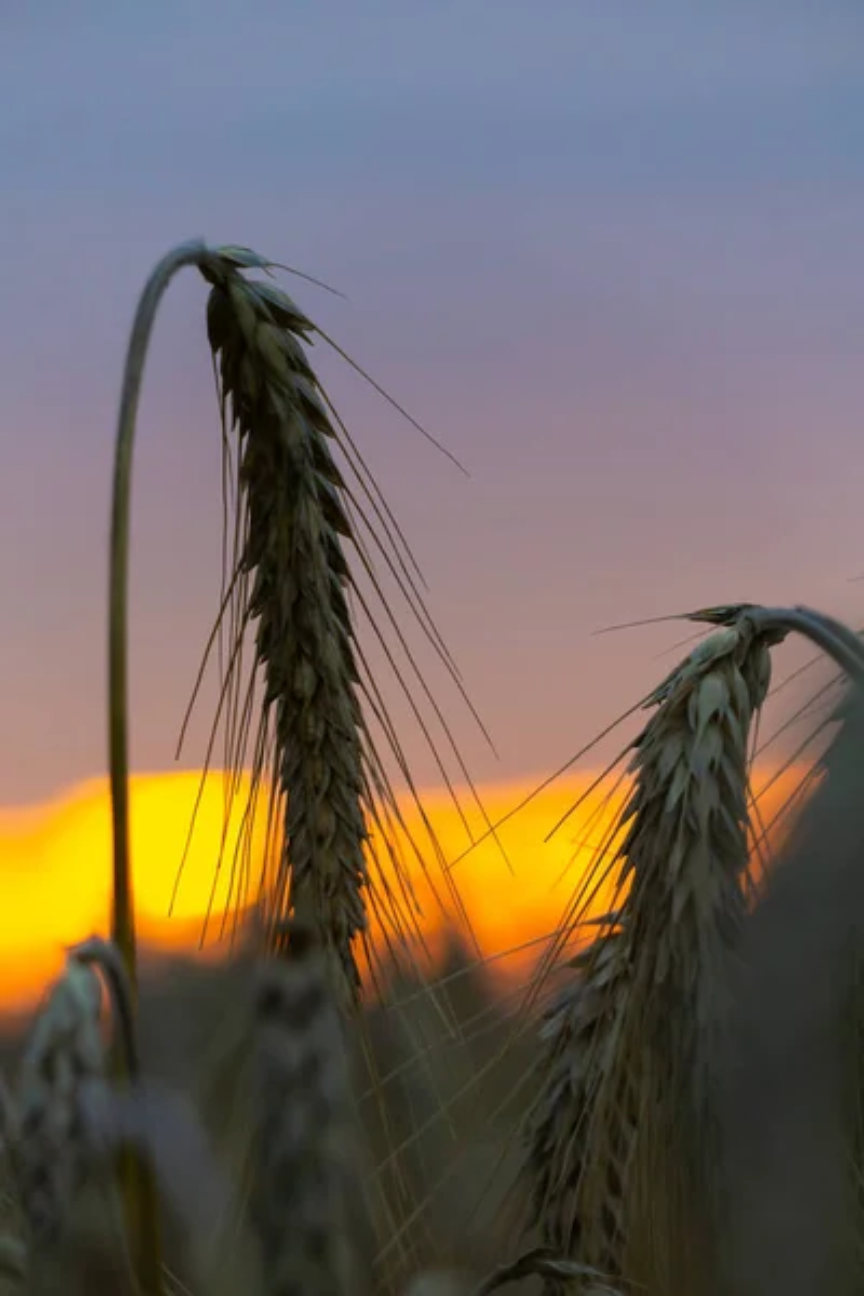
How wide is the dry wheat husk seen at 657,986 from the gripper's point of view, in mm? About 19 millimeters.
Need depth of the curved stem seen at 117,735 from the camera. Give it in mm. About 311 millimeters.
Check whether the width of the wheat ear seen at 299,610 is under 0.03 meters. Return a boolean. True
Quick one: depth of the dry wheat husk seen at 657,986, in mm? About 322 millimeters.
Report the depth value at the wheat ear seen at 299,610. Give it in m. About 0.358 meters.
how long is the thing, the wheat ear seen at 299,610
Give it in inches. About 4.1 inches.
